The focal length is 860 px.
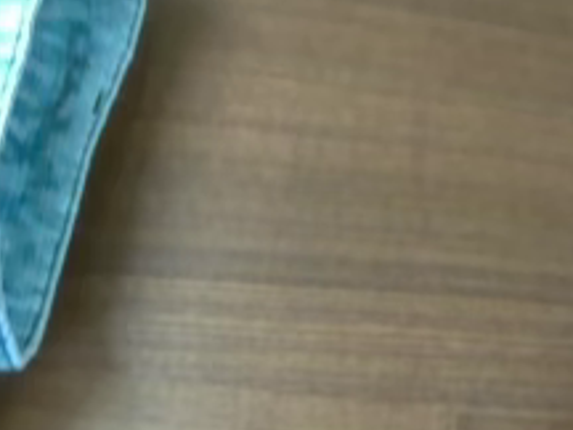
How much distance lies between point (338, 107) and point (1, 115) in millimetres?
144

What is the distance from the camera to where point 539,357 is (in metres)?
0.326

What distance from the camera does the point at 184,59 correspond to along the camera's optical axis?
1.239 ft

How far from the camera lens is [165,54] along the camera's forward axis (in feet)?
1.242

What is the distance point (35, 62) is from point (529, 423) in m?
0.226

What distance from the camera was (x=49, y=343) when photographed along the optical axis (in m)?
0.324

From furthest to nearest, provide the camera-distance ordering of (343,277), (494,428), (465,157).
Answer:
(465,157), (343,277), (494,428)

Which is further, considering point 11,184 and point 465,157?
point 465,157

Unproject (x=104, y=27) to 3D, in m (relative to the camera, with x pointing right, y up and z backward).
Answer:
(-0.067, 0.071, -0.353)

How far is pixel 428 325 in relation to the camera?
13.00 inches

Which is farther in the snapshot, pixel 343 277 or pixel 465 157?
pixel 465 157

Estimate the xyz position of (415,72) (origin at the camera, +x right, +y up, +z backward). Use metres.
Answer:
(0.058, 0.063, -0.381)

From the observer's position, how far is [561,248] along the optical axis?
13.65 inches

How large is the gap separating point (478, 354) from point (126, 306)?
0.132m

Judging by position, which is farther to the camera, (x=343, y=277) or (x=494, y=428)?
(x=343, y=277)

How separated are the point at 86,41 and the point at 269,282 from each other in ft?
0.372

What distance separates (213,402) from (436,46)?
185mm

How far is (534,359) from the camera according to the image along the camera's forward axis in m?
0.325

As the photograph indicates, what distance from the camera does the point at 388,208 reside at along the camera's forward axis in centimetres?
35.2

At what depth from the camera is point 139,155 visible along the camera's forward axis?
357 mm

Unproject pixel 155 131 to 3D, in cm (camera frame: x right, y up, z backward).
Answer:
(-5.0, 3.3, -36.3)

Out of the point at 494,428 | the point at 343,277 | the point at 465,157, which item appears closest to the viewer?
the point at 494,428

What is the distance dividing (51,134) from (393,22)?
15.6 cm
